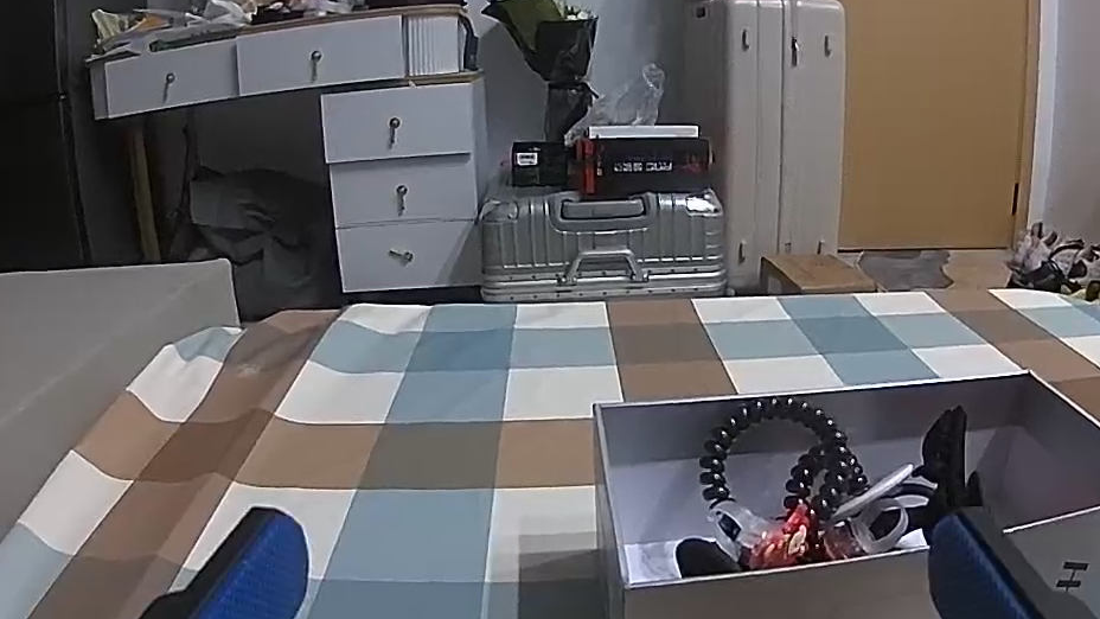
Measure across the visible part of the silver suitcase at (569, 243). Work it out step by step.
Actual span ~ 46.4 cm
Edges: (480, 246), (723, 238)
Span in pixels = sqrt((723 - 480)**2 + (246 - 238)**2) = 243 px
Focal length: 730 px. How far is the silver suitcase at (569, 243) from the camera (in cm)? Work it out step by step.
Depth = focal length * actual span / span in pixels = 730 * 46.4 / 243 = 139.4 cm
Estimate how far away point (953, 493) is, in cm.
22.2
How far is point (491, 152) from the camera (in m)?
1.91
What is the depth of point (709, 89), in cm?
163.7
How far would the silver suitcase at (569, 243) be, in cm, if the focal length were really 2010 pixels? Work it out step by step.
Depth = focal length * actual span / span in pixels = 2010 * 46.4 / 243 = 383.8 cm
